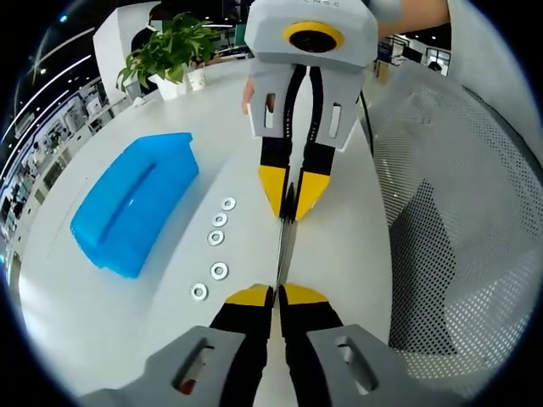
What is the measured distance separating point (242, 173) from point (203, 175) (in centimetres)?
5.1

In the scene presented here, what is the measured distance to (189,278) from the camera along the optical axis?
128 mm

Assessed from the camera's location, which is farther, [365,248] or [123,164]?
[123,164]

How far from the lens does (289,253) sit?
140 mm

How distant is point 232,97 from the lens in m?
0.395

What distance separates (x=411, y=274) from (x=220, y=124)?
0.353m

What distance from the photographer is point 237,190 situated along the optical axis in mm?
186

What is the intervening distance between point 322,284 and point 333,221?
5.8 cm

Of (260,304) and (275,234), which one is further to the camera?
(275,234)

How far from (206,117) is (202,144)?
11.8 centimetres

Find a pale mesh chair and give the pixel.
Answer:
[458,213]

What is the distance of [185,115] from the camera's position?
1.150 feet

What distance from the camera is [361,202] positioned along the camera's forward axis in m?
0.167

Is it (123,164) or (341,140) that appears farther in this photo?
(123,164)

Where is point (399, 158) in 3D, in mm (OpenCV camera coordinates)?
(169, -63, 196)

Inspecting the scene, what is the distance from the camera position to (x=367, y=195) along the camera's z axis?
0.172 meters

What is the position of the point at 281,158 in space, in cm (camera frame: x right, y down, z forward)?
(0.5, -3.4, 12.7)

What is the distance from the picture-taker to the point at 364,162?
0.678 feet
